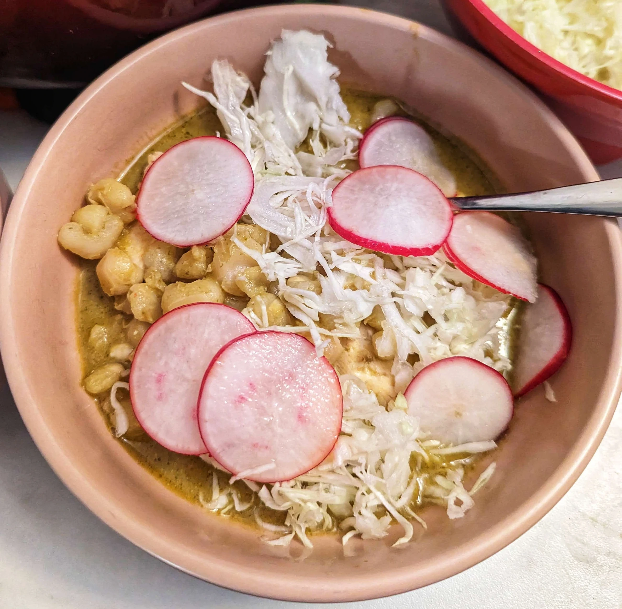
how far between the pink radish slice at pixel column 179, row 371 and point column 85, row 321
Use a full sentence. The vector from the pink radish slice at pixel column 179, row 371 to point column 85, row 321 has a length of 36 mm.
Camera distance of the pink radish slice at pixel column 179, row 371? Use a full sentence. In this image, the depth of the pink radish slice at pixel column 179, row 371 is roughly 202 mm.
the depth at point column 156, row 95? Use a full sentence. Point column 156, row 95 sits 223 mm from the camera.
